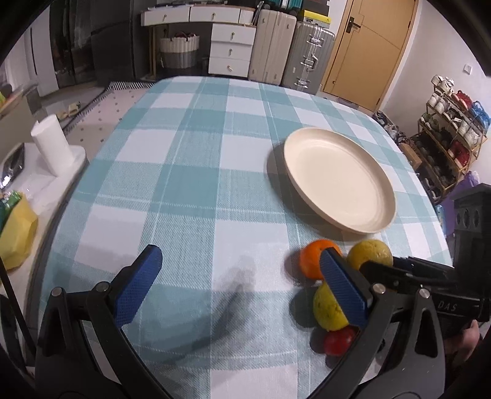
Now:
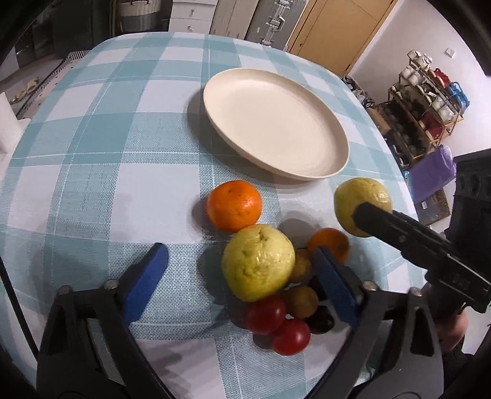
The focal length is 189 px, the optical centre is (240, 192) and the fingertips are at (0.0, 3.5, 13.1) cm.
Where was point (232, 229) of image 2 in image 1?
[320, 278]
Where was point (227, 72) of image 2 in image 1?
[298, 134]
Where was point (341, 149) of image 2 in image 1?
[389, 202]
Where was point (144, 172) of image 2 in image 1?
[240, 229]
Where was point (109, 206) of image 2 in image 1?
[210, 259]
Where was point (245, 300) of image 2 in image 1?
[330, 330]
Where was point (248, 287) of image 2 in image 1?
[337, 319]
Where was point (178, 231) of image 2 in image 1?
[274, 281]
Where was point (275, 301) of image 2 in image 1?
[348, 330]
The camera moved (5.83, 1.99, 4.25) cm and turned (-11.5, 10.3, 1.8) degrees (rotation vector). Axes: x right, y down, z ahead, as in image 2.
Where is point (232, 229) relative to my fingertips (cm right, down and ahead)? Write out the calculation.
Same point in image 1: (320, 278)
Lens distortion: too large to triangulate
Estimated depth ≈ 14.8 cm
Right of the camera = (x - centre x) · depth / focal length = (232 - 240) · 14.8 / 189 = -0.6 cm
Down from the camera = (y - centre y) · depth / focal length = (229 - 192) · 14.8 / 189 = 2.9 cm
From the fingertips = (right, down, depth) - fingertips = (-0.6, 2.9, 14.8) - (0.0, 3.5, 13.1) = (-0.6, -0.6, 1.7) cm
Would the fingertips close on that exact spot? no
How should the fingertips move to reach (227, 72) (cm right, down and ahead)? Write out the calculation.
Same point in image 1: (298, 134)
Lens distortion: too large to triangulate
Estimated depth ≈ 24.6 cm
Right of the camera ≈ -2.0 cm
Down from the camera ≈ -18.3 cm
From the fingertips = (right, down, depth) - fingertips = (-2.0, -18.3, 24.6) - (0.0, 3.5, 13.1) = (-2.0, -21.8, 11.5) cm
Would the fingertips close on that exact spot? no
